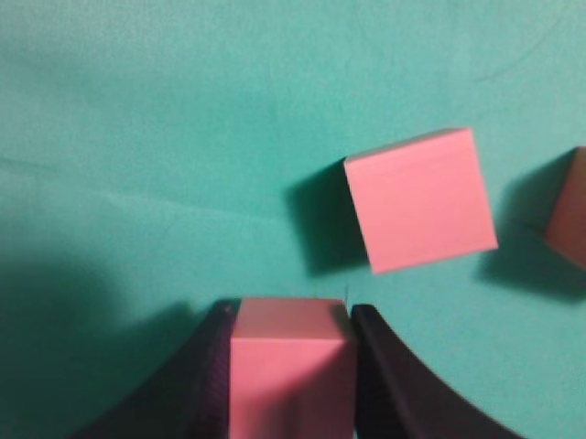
In terms of distance to the camera, between pixel 398,68 and pixel 408,411 the larger belongs to pixel 398,68.
In terms of distance to the camera, between pixel 148,123 and pixel 320,418 the larger belongs to pixel 148,123.
In camera coordinates, pixel 318,247 has a depth of 14.7 cm.
Measured from the camera, pixel 113,126 is 15.0 cm away.
Relative to the camera, pixel 100,340 sits at a depth of 16.7 cm.
